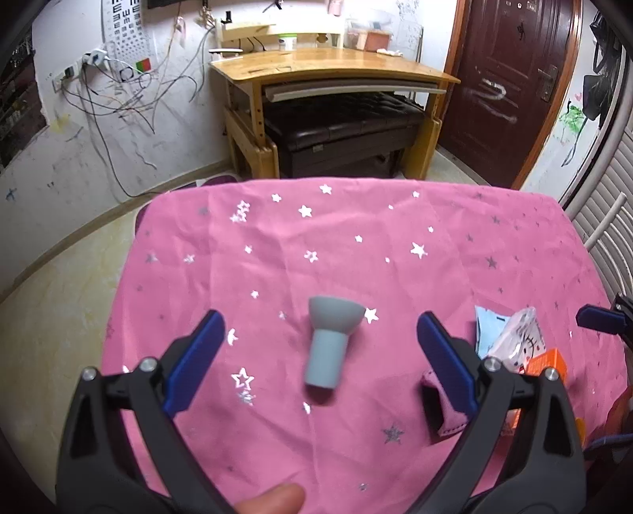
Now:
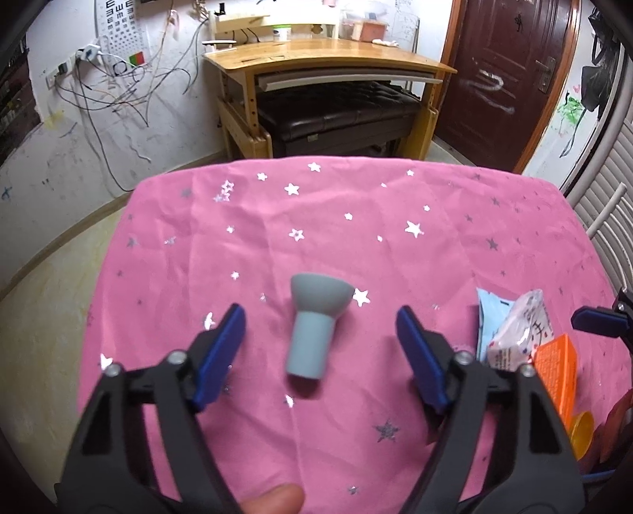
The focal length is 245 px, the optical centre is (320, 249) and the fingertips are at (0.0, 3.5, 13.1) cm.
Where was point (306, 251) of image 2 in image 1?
[320, 272]
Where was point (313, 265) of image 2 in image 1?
[327, 285]
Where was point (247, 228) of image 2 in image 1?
[264, 248]
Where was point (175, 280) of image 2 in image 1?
[196, 296]
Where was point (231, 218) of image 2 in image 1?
[248, 239]
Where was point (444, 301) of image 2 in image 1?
[445, 317]
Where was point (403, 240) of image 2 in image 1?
[408, 261]
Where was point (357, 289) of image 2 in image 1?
[367, 308]
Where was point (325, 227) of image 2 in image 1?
[337, 249]
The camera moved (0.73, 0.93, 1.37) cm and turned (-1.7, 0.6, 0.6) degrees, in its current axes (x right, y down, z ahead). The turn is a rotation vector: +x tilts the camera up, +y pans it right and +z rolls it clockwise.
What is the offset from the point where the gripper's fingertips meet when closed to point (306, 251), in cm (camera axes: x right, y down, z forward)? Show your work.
Same point in image 1: (320, 272)
Lens distortion: small
Without the rotation = (320, 272) rotated by (1.7, -0.6, -0.6) degrees = (318, 265)
Shift in y = 265 - 251 = 14 px
Pixels from centre = 265 - 249 = 16 px
Depth = (focal length × move down - pixels from centre × move ahead) / shift = (245 × 0.93 - 16 × 1.37) / 14 = (227.85 - 21.92) / 14 = 205.93 / 14 = 14.7 cm
Right of the camera = (x - centre x) × depth / focal length = (306 - 320) × 14.7 / 245 = -0.8 cm
Down from the camera = (y - centre y) × depth / focal length = (251 - 249) × 14.7 / 245 = 0.1 cm
From the fingertips = (right, down, depth) - fingertips = (-0.8, 0.1, 14.7) - (0.0, 3.5, 13.1) = (-0.8, -3.4, 1.6) cm
Is that point where the fingertips would close? no
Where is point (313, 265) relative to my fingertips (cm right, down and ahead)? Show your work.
Same point in image 1: (327, 285)
Lens distortion: small
Without the rotation = (327, 285) rotated by (1.7, -0.6, -0.6) degrees = (325, 278)
Shift in y = 278 - 265 = 13 px
Pixels from centre = 278 - 249 = 29 px
Depth = (focal length × move down - pixels from centre × move ahead) / shift = (245 × 0.93 - 29 × 1.37) / 13 = (227.85 - 39.73) / 13 = 188.12 / 13 = 14.5 cm
Right of the camera = (x - centre x) × depth / focal length = (313 - 320) × 14.5 / 245 = -0.4 cm
Down from the camera = (y - centre y) × depth / focal length = (265 - 249) × 14.5 / 245 = 0.9 cm
From the fingertips = (right, down, depth) - fingertips = (-0.4, 0.9, 14.5) - (0.0, 3.5, 13.1) = (-0.4, -2.6, 1.4) cm
Is that point where the fingertips would close? no
